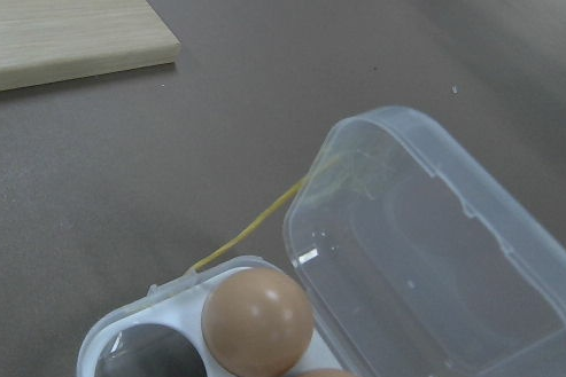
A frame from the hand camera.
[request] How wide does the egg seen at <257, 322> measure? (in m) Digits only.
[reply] 0.042
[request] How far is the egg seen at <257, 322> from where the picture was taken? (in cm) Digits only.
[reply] 19.6
